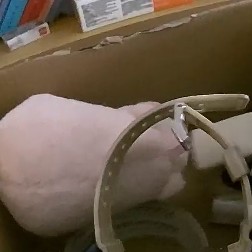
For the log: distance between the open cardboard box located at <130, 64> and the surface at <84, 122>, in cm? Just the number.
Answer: 7.1
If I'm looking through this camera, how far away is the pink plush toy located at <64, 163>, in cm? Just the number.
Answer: 16.4
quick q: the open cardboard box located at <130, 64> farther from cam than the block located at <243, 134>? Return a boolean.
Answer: True
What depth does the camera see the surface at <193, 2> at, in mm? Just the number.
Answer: 405
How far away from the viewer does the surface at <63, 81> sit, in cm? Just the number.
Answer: 22.0
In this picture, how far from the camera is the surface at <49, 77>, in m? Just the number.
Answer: 0.217
